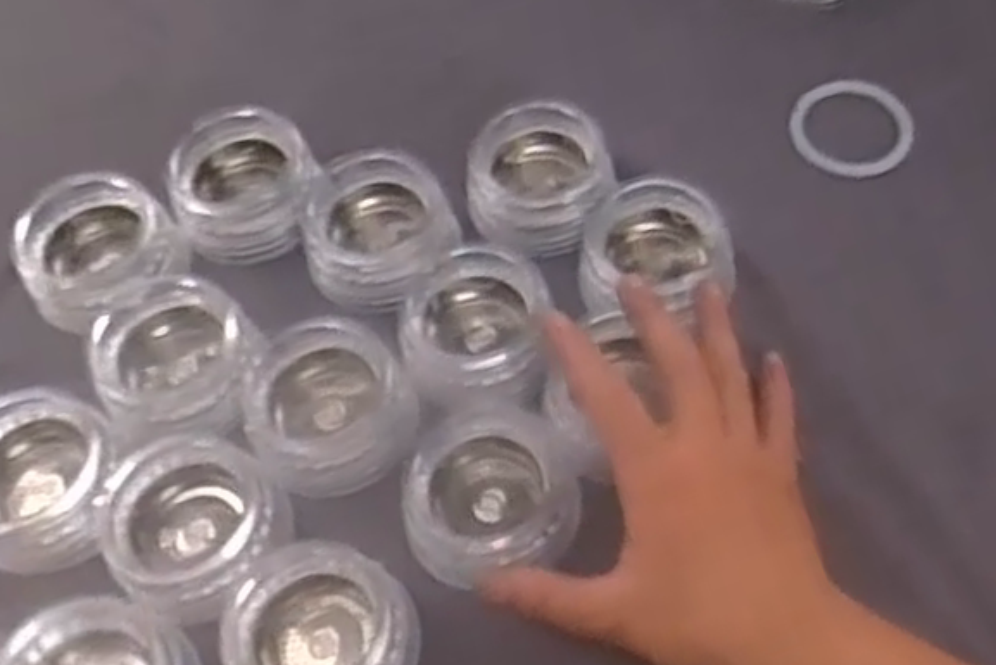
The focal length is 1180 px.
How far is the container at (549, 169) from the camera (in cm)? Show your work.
Edges: (539, 99), (539, 258)
True size: about 6.8 cm
Apparent size = 258 - 99 = 159 px
Depth = focal length * true size / apparent size = 1180 * 6.8 / 159 = 50.5 cm
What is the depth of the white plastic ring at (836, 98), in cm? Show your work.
Edges: (787, 130), (916, 130)
True size: about 5.9 cm
Apparent size = 916 - 787 = 129 px
Depth = focal length * true size / apparent size = 1180 * 5.9 / 129 = 54.0 cm
